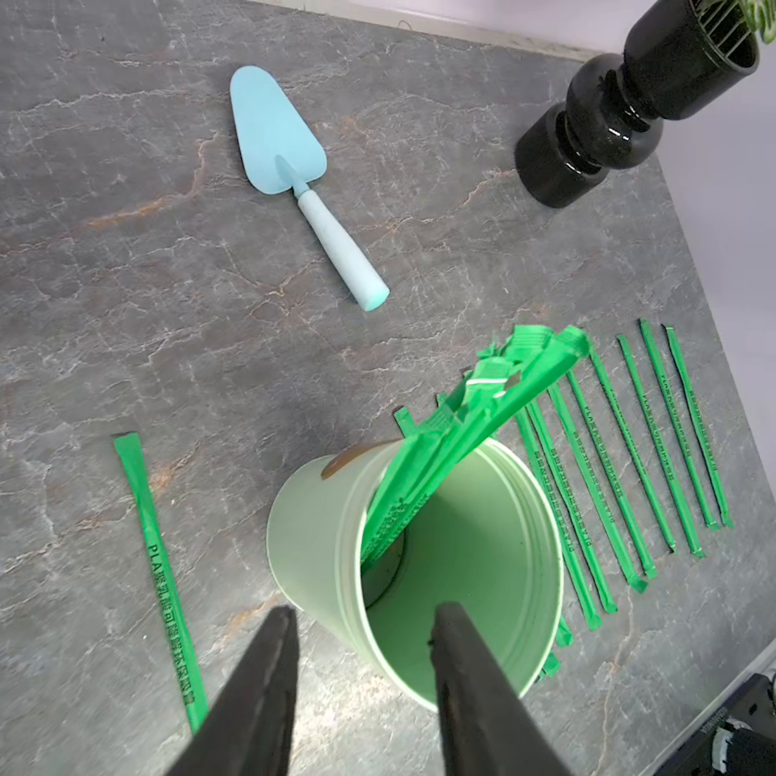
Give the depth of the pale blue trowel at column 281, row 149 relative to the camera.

About 354 mm from the camera.

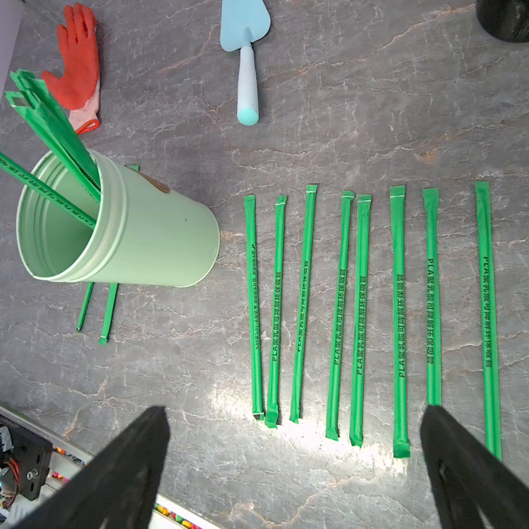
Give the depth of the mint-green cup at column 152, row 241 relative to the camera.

About 271 mm from the camera.

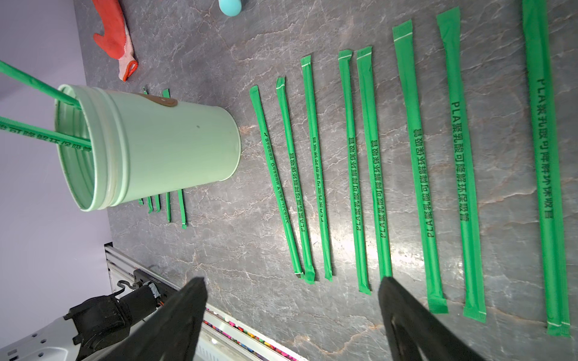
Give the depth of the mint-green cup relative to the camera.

About 198 mm from the camera.

